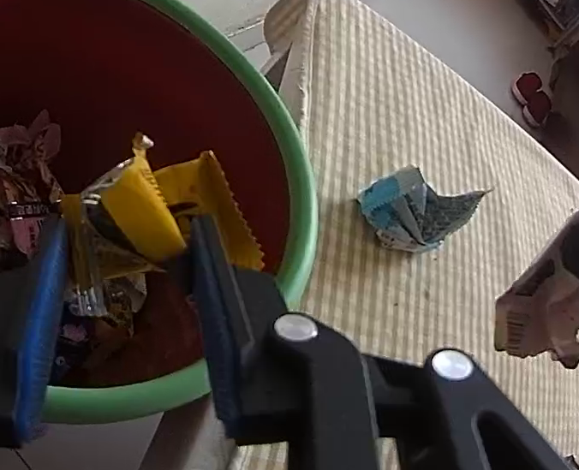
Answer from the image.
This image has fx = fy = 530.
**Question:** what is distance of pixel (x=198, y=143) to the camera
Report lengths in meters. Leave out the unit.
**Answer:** 0.336

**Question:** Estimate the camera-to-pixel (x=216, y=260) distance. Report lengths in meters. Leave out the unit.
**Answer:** 0.101

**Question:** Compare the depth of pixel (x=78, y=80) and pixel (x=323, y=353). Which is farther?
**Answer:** pixel (x=78, y=80)

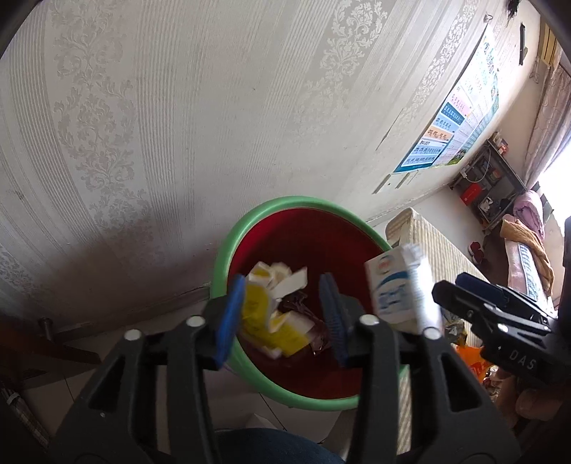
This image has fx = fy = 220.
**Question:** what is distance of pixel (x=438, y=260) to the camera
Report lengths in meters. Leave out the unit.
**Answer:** 0.344

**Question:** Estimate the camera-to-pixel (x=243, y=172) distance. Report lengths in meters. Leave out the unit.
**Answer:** 0.294

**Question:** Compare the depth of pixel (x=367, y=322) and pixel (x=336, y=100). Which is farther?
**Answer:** pixel (x=336, y=100)

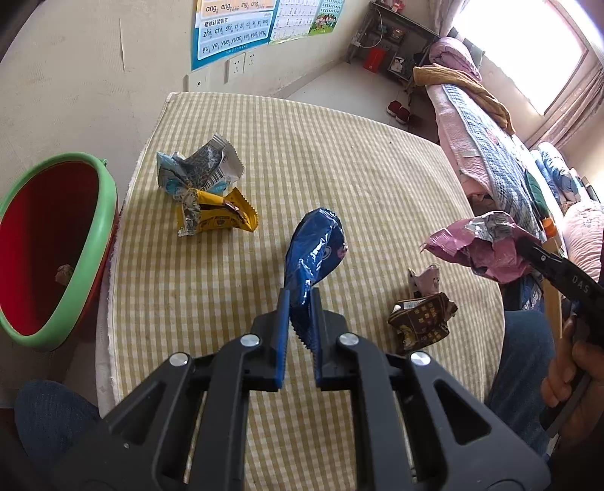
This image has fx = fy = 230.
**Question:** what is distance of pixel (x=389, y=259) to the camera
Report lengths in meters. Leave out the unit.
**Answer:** 0.253

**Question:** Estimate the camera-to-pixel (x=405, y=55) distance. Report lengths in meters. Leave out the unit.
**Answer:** 1.660

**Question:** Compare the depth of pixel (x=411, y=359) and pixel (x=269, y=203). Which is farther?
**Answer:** pixel (x=269, y=203)

